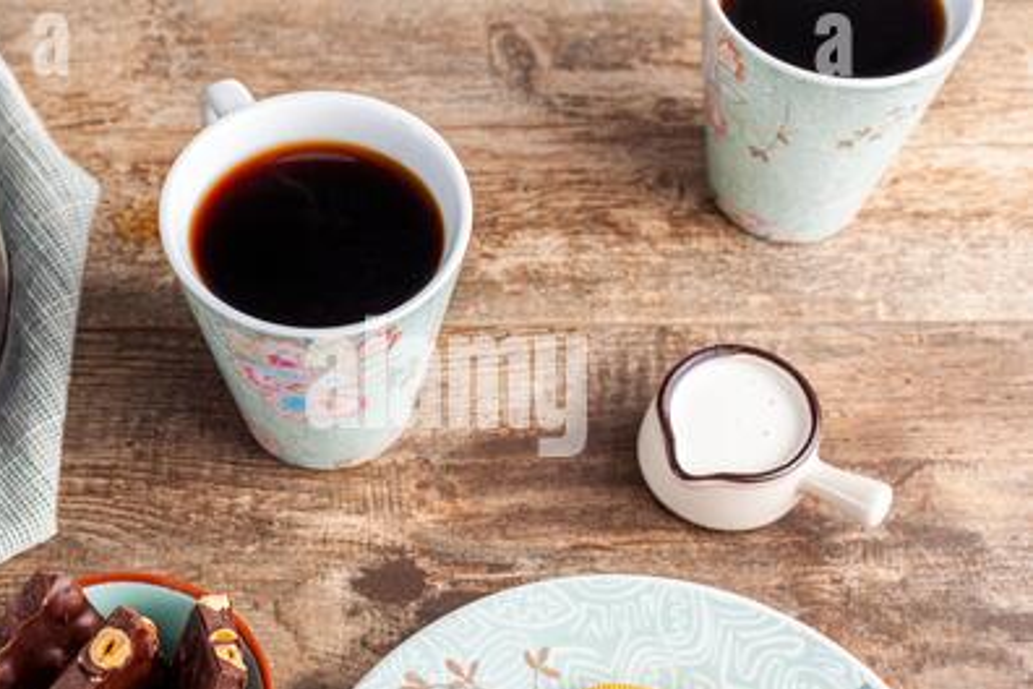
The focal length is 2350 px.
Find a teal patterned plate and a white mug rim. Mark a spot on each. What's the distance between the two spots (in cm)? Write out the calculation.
Teal patterned plate: at (619, 643), depth ≈ 72.3 cm
White mug rim: at (319, 332), depth ≈ 67.7 cm
Difference across the image ≈ 13.0 cm
Depth difference = 72.3 - 67.7 = 4.6 cm
Total distance = √(difference across the image² + depth difference²) = √(13.0² + 4.6²) = 13.8 cm
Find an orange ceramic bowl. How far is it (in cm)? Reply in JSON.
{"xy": [170, 625], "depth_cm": 70.7}
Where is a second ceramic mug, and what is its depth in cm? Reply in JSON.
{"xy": [337, 361], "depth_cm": 69.5}
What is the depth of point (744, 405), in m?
0.747
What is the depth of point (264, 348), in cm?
68.7
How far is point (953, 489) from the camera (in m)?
0.761
